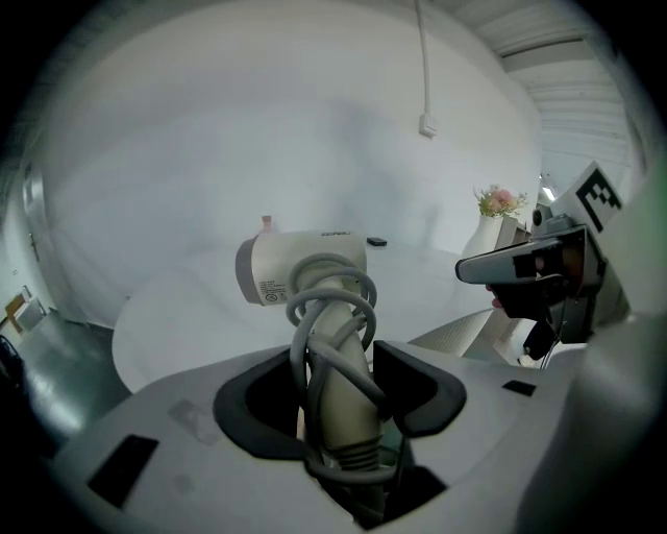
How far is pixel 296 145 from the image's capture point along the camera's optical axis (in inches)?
19.36

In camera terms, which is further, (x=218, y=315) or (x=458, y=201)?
(x=458, y=201)

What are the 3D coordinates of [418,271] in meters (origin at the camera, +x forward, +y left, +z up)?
(0.420, -0.234, -0.017)

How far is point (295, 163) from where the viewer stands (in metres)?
0.520

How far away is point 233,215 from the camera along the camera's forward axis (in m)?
0.547

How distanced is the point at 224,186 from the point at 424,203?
0.894 m

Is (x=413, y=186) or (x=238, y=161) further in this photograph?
(x=413, y=186)

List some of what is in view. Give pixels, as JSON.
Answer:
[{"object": "handle", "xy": [347, 410]}]

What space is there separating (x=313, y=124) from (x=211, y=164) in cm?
41.3

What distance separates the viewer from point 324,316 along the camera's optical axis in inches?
4.22

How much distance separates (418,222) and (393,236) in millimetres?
159

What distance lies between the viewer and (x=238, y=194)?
1.702 feet

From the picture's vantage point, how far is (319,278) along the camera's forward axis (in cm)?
12.5

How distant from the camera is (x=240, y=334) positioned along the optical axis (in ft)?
0.628

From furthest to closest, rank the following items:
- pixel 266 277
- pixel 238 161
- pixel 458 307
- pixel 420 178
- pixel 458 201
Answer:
pixel 458 201, pixel 420 178, pixel 238 161, pixel 458 307, pixel 266 277

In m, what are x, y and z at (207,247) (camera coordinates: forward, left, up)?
(0.569, 0.553, 0.079)

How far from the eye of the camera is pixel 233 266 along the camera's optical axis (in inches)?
14.61

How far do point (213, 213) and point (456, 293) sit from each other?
854mm
